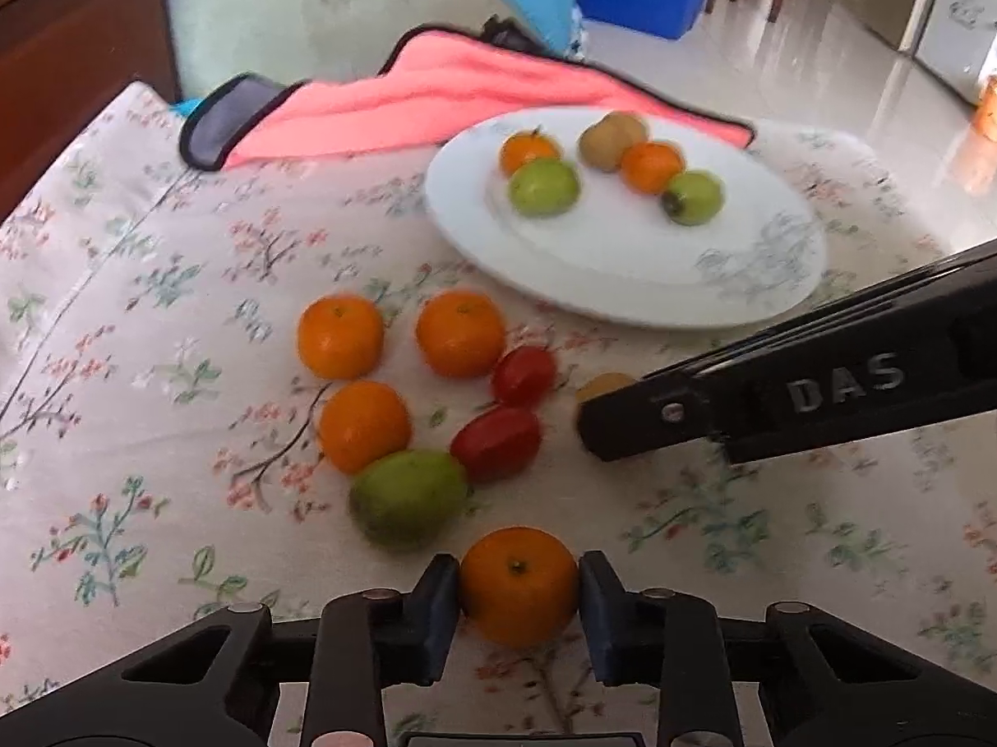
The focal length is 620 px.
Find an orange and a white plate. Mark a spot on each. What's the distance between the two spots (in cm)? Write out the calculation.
Orange: at (520, 577), depth ≈ 13.6 cm
White plate: at (611, 258), depth ≈ 27.0 cm
Offset in the image plane ≈ 11.6 cm
Depth offset = 27.0 − 13.6 = 13.4 cm
Straight-line distance = √(offset in the image plane² + depth offset²) = √(11.6² + 13.4²) = 17.7 cm
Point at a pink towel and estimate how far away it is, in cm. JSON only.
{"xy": [442, 84], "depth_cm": 33.1}
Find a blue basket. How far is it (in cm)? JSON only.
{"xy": [662, 9], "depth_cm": 145.5}
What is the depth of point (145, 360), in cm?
21.5
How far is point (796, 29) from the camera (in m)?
1.982
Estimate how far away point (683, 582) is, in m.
0.181
